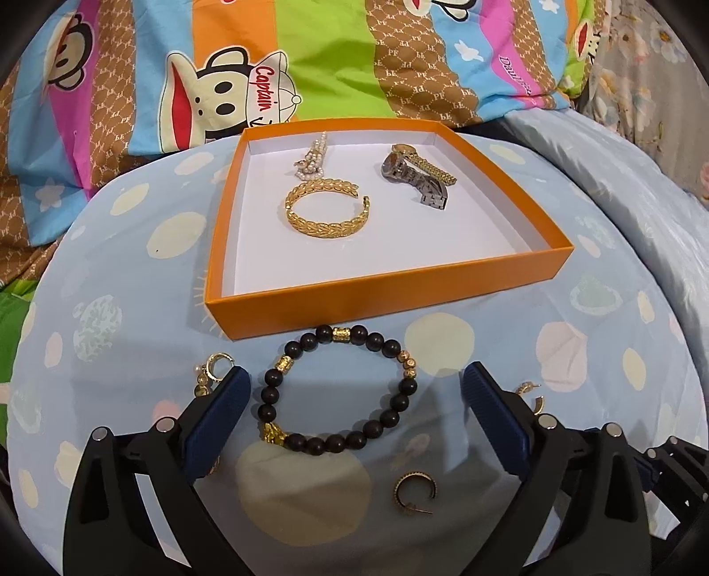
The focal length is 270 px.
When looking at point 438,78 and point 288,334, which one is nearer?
point 288,334

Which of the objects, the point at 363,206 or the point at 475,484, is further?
the point at 363,206

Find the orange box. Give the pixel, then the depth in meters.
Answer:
(390,292), 0.118 meters

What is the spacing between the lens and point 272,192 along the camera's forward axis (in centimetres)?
19.4

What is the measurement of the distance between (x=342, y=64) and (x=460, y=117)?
0.659 ft

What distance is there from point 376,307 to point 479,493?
0.322 ft

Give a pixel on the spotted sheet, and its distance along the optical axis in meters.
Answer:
[132, 310], 0.127 meters

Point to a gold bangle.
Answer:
(327,208)

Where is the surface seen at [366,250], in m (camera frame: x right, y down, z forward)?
(0.007, -0.022, 0.161)

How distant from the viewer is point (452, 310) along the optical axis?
137 millimetres

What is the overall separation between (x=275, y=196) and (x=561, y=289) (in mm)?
218

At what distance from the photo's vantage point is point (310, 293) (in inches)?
4.12

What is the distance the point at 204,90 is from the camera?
9.91 inches

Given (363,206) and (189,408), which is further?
(363,206)

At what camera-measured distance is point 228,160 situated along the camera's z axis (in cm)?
23.1

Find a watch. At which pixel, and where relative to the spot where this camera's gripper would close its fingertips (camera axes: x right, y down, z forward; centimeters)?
(416, 175), offset (5.1, -12.6, 7.5)

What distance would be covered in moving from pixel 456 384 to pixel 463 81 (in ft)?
1.54

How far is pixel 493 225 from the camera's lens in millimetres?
185

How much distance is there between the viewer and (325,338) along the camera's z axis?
12.1 centimetres

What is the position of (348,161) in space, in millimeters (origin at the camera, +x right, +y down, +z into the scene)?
(-6, -114, 229)

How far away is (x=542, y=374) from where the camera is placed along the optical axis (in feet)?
0.38
